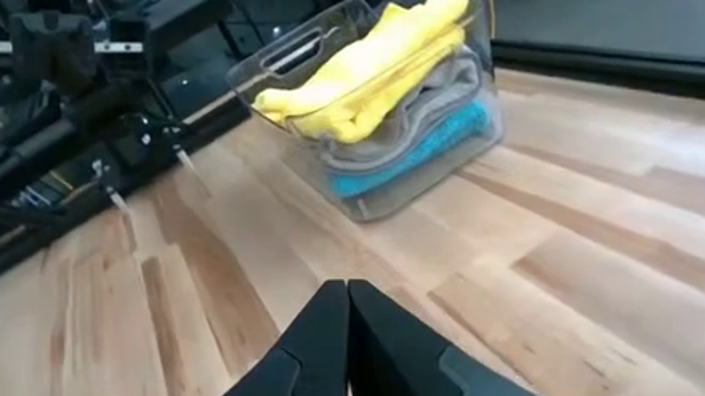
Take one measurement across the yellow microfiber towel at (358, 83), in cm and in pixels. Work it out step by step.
Real span ≈ 15.2 cm
Opposite edges: (295, 127), (462, 13)
Apparent span = √((462 − 295)² + (127 − 13)²) = 202 px
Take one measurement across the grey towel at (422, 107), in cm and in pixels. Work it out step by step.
Real span ≈ 14.1 cm
Opposite edges: (330, 169), (480, 70)
Apparent span = √((480 − 330)² + (169 − 70)²) = 180 px
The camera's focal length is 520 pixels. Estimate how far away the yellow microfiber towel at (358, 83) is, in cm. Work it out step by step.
Depth = focal length × real span ÷ apparent span = 520 × 15.2 ÷ 202 = 39.1 cm
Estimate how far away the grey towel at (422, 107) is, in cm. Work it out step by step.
Depth = focal length × real span ÷ apparent span = 520 × 14.1 ÷ 180 = 40.7 cm
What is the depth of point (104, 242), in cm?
61.1
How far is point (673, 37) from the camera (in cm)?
217.2
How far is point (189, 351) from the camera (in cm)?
37.8
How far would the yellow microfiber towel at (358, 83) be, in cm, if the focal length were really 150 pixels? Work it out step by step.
Depth = focal length × real span ÷ apparent span = 150 × 15.2 ÷ 202 = 11.3 cm
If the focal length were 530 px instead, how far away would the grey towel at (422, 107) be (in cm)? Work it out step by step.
Depth = focal length × real span ÷ apparent span = 530 × 14.1 ÷ 180 = 41.5 cm
